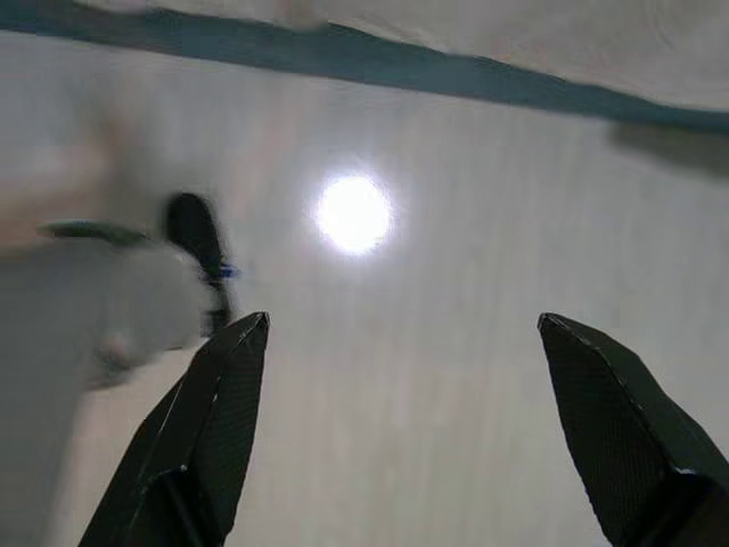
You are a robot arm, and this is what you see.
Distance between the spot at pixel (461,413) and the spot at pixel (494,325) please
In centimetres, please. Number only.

15.4

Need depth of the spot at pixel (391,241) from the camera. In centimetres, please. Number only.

65.6

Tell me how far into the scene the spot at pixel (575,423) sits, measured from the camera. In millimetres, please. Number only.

94

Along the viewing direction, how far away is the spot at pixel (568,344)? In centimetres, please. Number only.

9.8

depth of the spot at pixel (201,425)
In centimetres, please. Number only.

7.2

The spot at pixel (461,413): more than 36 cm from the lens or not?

yes

